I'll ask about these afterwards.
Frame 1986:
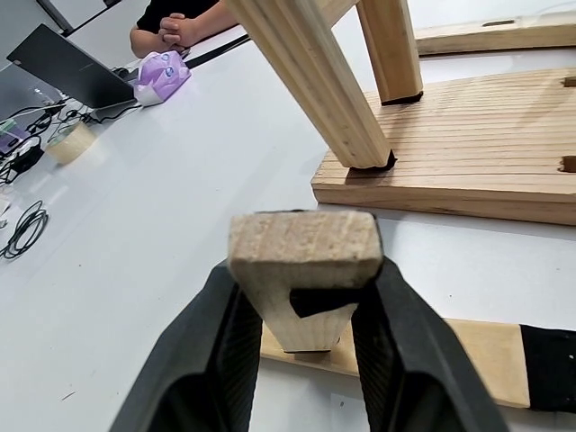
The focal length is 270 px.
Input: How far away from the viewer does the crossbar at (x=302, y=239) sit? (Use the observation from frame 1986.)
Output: Approx. 5.8 cm
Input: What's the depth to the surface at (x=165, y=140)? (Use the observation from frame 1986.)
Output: Approx. 50.3 cm
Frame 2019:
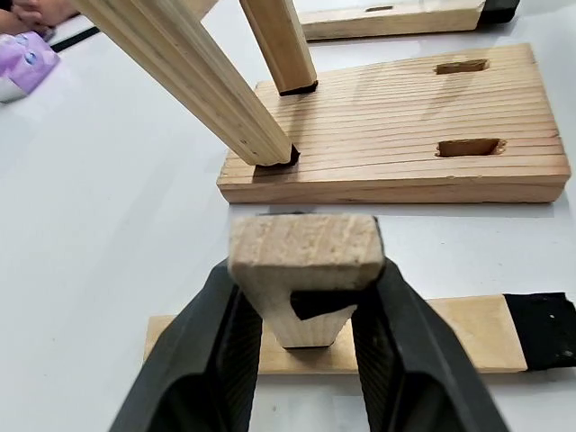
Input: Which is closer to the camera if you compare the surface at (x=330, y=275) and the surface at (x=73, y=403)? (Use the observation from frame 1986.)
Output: The surface at (x=330, y=275)
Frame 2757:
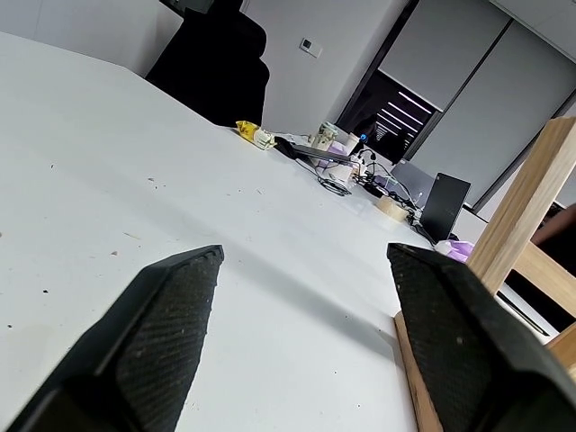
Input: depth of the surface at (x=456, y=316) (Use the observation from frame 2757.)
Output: Approx. 6.0 cm
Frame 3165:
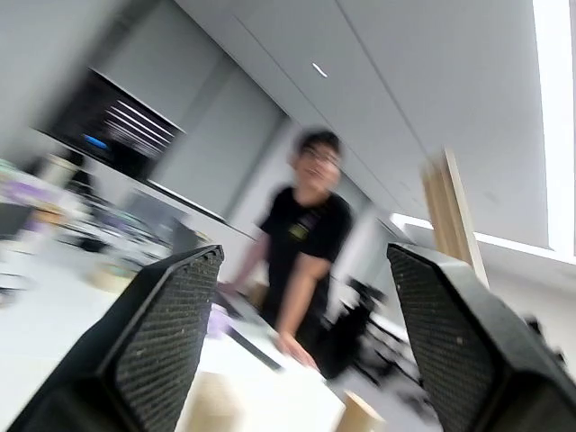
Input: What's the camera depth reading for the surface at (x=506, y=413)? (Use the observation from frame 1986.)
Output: Approx. 12.3 cm
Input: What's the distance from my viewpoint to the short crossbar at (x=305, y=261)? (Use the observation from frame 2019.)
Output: Approx. 5.5 cm
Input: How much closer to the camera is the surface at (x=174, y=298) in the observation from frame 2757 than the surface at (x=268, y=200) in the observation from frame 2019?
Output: 15.4 cm
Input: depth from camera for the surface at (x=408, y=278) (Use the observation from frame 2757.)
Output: Approx. 8.4 cm
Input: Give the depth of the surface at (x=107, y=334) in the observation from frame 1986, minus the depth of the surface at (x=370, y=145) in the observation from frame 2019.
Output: 5.9 cm
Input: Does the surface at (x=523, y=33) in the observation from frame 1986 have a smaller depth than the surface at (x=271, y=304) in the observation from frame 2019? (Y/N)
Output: N
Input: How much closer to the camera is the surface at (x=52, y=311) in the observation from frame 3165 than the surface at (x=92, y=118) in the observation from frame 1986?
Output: 29.8 cm
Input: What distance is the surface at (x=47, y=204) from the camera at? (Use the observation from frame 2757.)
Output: Approx. 18.0 cm
